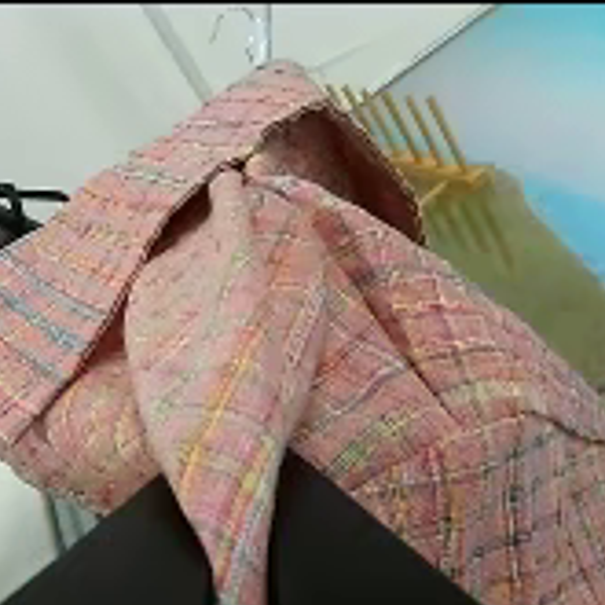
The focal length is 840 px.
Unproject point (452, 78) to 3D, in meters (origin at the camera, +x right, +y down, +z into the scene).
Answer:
(0.186, -0.278, 1.089)

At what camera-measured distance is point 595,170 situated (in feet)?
2.525

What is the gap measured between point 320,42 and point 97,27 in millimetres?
345

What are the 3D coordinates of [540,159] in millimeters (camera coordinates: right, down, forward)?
(225, -135, 829)

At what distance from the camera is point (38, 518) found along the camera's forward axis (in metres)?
0.762

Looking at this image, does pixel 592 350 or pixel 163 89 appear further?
pixel 163 89

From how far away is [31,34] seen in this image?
1.049m

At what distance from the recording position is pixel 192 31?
3.698 ft

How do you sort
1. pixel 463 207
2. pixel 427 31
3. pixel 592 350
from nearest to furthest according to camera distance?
pixel 592 350, pixel 463 207, pixel 427 31

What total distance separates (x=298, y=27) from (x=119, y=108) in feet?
0.996

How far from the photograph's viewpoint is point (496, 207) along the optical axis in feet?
2.617

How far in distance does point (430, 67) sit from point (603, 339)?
657 millimetres

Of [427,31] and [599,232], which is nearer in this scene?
[599,232]

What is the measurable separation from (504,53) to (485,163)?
0.870 ft

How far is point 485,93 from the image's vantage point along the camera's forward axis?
39.64 inches

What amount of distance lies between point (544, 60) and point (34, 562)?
76.8 cm

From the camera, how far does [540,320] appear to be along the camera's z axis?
2.095 ft

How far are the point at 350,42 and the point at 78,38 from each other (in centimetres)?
41.2

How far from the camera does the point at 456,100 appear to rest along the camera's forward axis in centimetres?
103.1

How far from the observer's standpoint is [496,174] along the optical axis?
84.5 centimetres

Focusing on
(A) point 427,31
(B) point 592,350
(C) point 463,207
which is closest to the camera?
(B) point 592,350

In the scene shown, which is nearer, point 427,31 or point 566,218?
point 566,218

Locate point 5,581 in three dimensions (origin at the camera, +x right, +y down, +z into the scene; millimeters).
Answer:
(-261, 245, 710)
